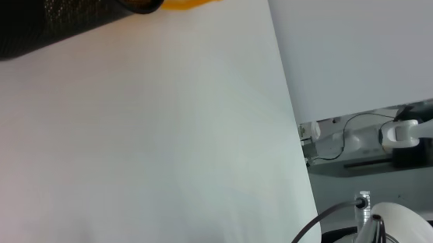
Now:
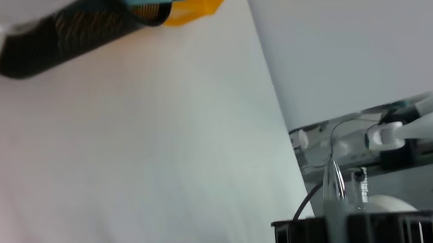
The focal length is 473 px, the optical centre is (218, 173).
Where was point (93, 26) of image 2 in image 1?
[75, 10]
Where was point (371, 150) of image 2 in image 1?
[383, 147]
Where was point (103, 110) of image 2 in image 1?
[93, 98]
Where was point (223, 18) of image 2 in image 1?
[236, 3]
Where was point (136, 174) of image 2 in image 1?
[126, 168]
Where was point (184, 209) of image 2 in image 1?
[177, 207]
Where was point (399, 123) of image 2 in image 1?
[415, 121]
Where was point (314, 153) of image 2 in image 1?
[325, 145]
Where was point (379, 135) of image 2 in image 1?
[394, 132]
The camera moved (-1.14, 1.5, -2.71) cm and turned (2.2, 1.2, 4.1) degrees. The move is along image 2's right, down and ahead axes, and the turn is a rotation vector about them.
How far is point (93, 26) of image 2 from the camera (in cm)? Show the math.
Match in image 1: (75, 10)
Lens distortion: small
Without the rotation = (75, 10) rotated by (-2.2, -1.2, -4.1) degrees = (55, 40)
Shift in x = 55 − 93 = -38 px
Pixels from centre = 55 − 218 = -163 px
Depth = (focal length × move right − pixels from centre × move ahead) / shift = (473 × (-1.14) − (-163) × (-2.71)) / (-38) = (-539.22 − 441.73) / (-38) = -980.95 / (-38) = 25.8 cm
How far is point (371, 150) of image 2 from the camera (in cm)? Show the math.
Match in image 1: (383, 147)
Lens distortion: small
Without the rotation = (383, 147) rotated by (-2.2, -1.2, -4.1) degrees = (370, 154)
Shift in y = 154 − 150 = 4 px, too small to triangulate
Depth ≈ 180.0 cm
